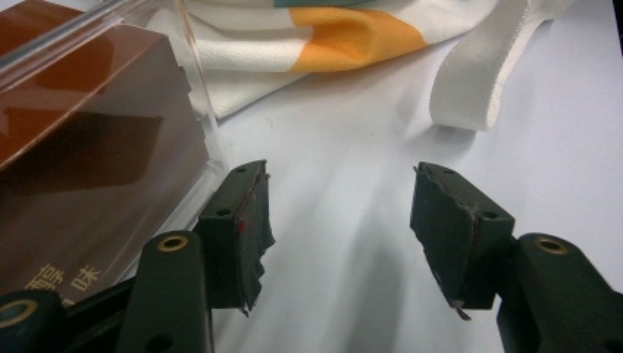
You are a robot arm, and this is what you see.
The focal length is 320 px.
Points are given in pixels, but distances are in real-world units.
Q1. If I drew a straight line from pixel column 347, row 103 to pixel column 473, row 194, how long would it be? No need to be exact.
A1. about 4 in

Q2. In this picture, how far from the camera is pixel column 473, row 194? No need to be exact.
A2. about 3 in

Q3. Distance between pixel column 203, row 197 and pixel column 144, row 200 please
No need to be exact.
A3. about 1 in

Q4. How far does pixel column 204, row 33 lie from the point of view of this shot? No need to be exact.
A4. about 5 in

